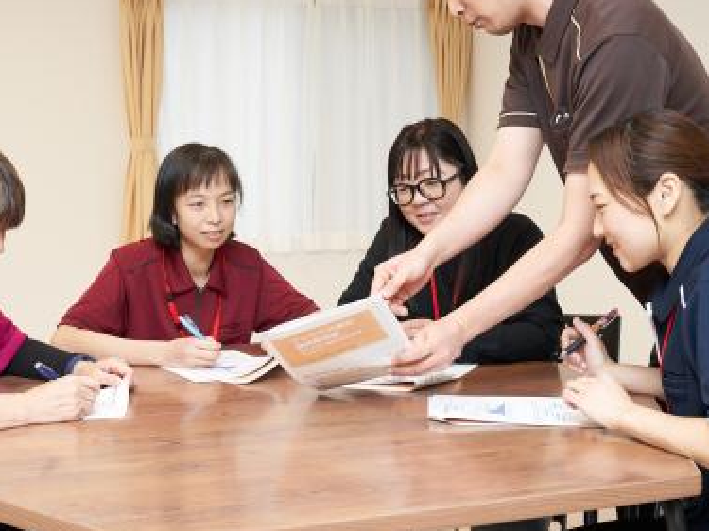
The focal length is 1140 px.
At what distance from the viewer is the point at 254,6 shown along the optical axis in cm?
651

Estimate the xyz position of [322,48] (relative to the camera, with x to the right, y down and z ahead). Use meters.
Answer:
(-0.19, -1.27, 6.66)

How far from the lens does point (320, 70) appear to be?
666 cm

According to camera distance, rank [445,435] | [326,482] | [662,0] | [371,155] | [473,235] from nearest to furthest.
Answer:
[326,482], [445,435], [473,235], [662,0], [371,155]

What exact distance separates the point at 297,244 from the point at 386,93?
1054 mm

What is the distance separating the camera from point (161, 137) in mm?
6349

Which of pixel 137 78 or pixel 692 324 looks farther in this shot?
pixel 137 78

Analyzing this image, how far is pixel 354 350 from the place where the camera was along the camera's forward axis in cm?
200

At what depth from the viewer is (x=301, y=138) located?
6670 millimetres

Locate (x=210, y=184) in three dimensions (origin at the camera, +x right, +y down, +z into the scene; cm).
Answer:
(-36, -20, 285)

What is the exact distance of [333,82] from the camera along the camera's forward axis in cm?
671

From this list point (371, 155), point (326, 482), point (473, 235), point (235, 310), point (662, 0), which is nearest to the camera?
point (326, 482)

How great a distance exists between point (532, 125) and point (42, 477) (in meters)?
1.34

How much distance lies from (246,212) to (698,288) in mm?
5151

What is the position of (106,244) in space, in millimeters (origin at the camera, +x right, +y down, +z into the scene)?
(-1383, -116, 6362)

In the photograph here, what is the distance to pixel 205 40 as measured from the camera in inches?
253

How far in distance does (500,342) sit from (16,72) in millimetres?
4282

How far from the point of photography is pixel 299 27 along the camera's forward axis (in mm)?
6618

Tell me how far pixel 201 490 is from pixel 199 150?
5.20ft

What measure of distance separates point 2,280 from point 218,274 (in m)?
3.53

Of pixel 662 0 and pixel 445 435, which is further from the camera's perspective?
pixel 662 0

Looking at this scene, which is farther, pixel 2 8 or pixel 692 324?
pixel 2 8

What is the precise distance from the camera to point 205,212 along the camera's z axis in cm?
284
